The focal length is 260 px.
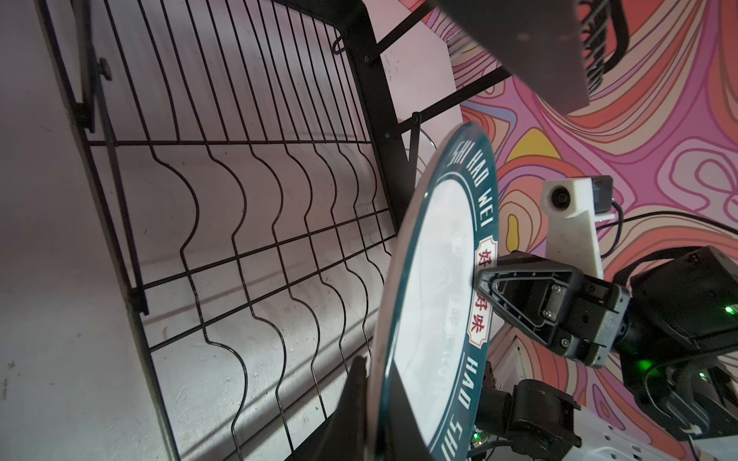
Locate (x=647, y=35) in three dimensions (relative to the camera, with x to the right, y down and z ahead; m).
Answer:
(0.533, -0.346, 0.499)

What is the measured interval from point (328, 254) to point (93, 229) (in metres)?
0.179

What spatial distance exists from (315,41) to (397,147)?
160mm

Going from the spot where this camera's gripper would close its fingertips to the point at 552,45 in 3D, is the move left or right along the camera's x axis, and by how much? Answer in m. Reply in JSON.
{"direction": "right", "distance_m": 0.049}

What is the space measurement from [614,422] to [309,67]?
893 mm

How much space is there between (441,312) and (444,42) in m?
0.736

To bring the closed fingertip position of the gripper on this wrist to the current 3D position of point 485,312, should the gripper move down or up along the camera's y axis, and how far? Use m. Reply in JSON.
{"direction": "down", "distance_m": 0.020}

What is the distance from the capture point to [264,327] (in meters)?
0.229

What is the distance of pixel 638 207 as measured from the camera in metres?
0.521

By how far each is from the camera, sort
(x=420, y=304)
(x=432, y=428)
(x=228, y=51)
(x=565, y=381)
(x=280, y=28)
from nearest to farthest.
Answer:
(x=420, y=304), (x=432, y=428), (x=228, y=51), (x=280, y=28), (x=565, y=381)

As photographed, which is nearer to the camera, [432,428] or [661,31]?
[432,428]

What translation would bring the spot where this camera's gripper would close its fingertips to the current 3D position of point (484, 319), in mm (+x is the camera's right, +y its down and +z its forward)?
(100, 25, 132)

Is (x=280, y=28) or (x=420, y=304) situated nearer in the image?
(x=420, y=304)

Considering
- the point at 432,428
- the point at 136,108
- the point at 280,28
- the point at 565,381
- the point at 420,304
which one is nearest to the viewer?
the point at 420,304

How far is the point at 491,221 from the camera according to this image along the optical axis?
8.22 inches

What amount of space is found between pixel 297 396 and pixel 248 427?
44 millimetres

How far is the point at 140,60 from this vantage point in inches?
7.46

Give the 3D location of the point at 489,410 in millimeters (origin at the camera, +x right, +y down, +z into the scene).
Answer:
(186, 272, 408)

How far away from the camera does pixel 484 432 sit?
0.419 m

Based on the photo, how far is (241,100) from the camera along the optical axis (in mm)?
239

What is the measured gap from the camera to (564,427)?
1.152ft

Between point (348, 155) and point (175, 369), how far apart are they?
25.7 centimetres

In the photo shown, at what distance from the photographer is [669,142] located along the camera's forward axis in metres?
0.488

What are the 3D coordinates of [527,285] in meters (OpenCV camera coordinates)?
(0.141, 0.050, 0.234)

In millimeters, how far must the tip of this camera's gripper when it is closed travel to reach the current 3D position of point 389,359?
30

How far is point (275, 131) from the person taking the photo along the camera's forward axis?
0.849ft

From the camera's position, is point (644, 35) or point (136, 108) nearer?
point (136, 108)
